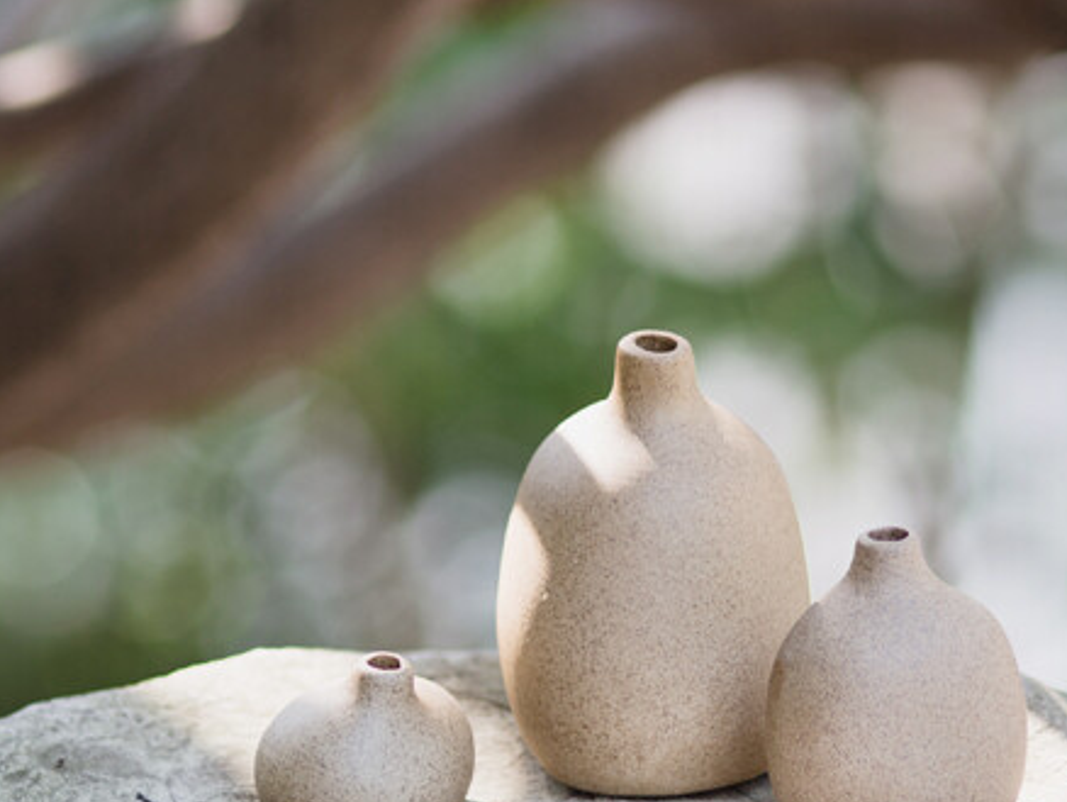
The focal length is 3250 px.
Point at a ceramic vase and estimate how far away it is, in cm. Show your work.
Position in the image: (649, 586)
Endpoints: (634, 791), (663, 332)
Size in the image = sqrt((663 - 634)^2 + (791 - 332)^2) = 460 px
Physical size: about 15.7 cm
Depth = focal length * physical size / size in the image = 3250 * 15.7 / 460 = 110.9 cm
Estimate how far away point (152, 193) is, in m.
1.51
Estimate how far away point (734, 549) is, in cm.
111.1
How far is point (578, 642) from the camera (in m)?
1.10
